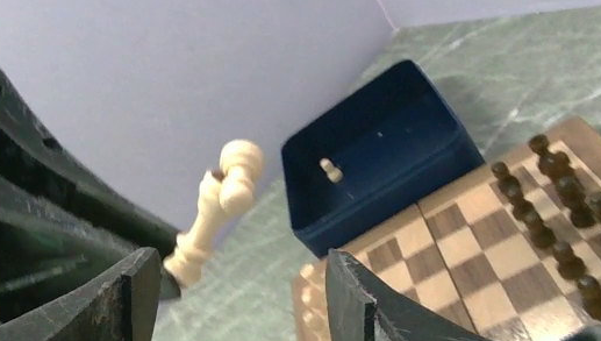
Is pixel (329, 122) in excess of 97 cm from the lens? No.
How far into the scene is pixel (229, 171), counting from the camera? Reply in plain English. 18.1 cm.
what depth is pixel (300, 308) at
Reply in plain English. 46.1 cm, roughly.
Please tell me the depth of pixel (144, 2) as seen from the camera. Reply in plain English. About 60.3 cm.
Tell me the distance from the viewpoint to pixel (453, 36). Reply in plain English. 67.1 cm from the camera.
